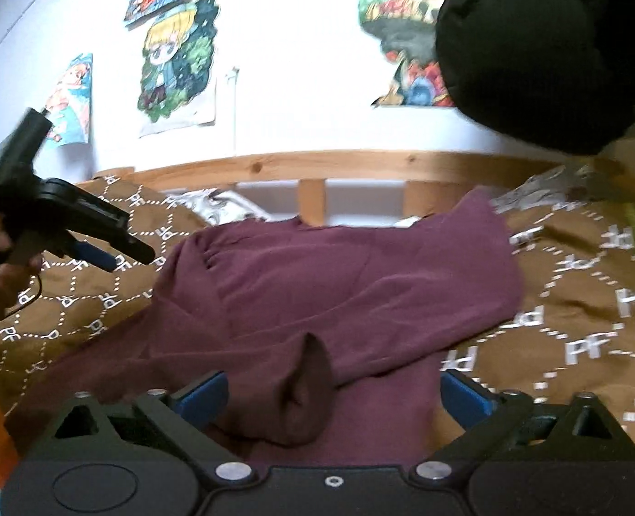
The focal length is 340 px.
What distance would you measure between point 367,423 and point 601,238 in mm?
264

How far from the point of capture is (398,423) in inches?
7.06

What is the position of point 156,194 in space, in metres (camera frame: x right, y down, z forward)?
(-0.304, -0.125, 0.587)

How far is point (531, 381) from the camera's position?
0.172 metres

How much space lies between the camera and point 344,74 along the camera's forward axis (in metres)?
0.596

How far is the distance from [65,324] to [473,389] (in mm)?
457

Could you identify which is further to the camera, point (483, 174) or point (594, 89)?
point (483, 174)

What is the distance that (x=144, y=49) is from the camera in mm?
718

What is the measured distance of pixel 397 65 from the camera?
561 mm

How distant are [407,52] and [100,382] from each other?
68.3 cm

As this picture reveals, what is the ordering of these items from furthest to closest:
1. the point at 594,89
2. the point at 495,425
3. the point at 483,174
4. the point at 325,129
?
1. the point at 325,129
2. the point at 483,174
3. the point at 594,89
4. the point at 495,425

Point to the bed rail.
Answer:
(353,162)

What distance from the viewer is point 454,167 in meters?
0.516

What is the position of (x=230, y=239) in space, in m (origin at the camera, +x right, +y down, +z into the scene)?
(-0.123, -0.028, 0.477)

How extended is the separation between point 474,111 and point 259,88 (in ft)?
1.598

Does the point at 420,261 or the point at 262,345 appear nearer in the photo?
the point at 262,345

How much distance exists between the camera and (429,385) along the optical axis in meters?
0.207

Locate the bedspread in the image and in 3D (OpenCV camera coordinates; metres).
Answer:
(581, 317), at (0.196, 0.040, 0.197)

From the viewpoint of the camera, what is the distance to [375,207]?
1.995 ft
